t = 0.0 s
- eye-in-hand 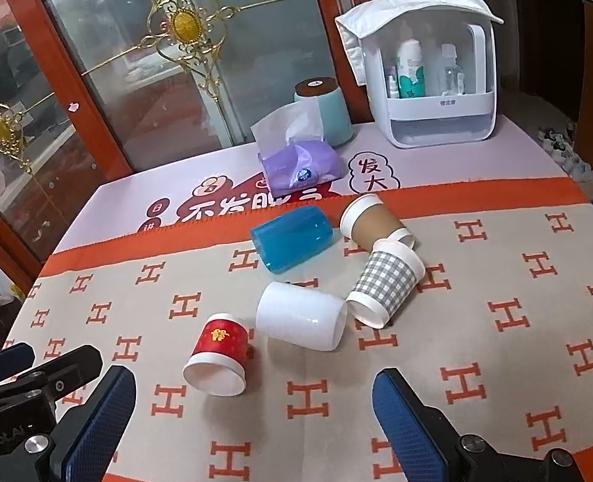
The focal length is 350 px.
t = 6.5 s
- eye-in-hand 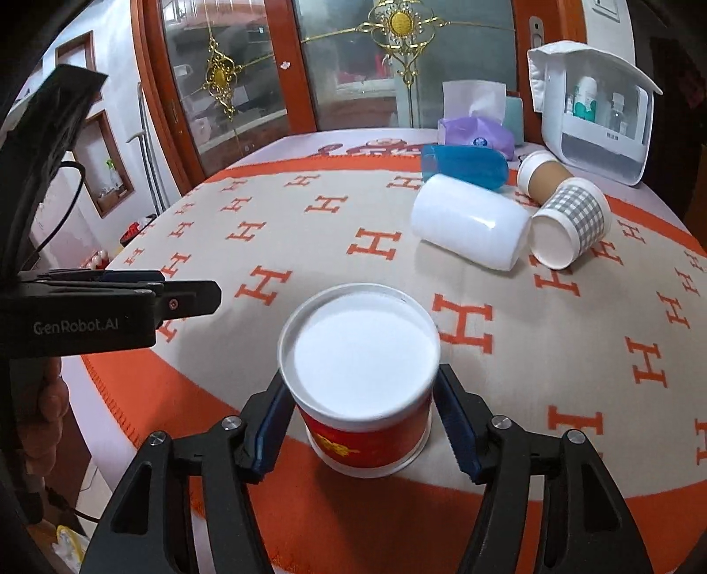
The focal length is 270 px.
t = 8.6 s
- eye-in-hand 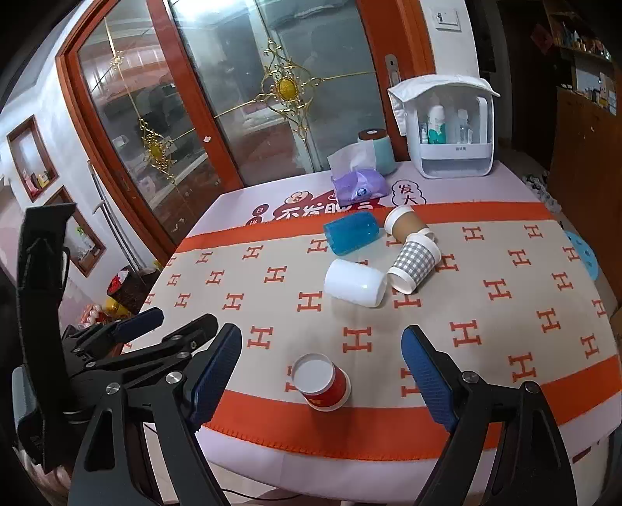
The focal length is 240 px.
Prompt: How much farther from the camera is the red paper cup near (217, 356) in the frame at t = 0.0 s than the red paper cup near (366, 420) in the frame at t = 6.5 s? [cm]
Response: 26.9 centimetres

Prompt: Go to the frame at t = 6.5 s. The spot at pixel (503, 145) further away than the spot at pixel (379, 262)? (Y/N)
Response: Y

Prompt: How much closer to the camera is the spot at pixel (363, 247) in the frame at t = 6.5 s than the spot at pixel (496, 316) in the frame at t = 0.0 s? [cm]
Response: 11.7 centimetres

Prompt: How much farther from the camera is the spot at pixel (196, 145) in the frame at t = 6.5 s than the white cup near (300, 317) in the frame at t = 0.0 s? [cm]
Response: 58.1 centimetres

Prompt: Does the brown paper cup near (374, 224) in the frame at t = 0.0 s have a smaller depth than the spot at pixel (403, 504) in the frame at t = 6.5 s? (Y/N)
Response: N

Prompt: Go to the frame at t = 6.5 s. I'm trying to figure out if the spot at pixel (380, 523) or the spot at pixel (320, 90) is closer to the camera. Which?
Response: the spot at pixel (380, 523)

